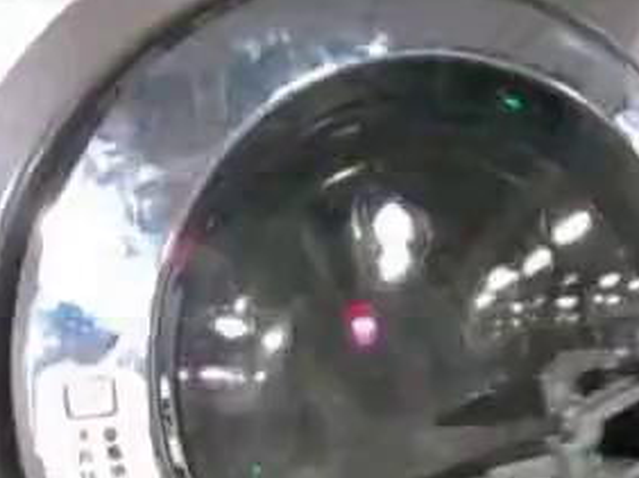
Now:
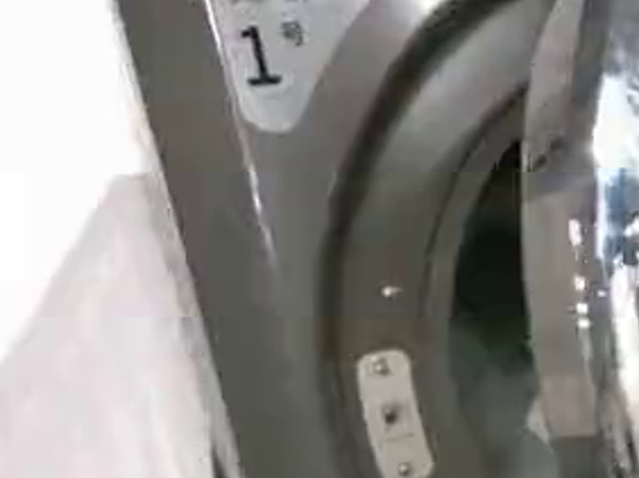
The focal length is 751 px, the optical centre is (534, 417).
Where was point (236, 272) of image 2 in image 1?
out of view
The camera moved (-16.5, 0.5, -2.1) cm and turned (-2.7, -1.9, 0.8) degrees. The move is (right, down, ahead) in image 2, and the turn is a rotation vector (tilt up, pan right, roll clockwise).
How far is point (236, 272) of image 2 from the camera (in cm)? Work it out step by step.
Same point in image 1: out of view, so can't triangulate
Estimated depth: about 42.8 cm
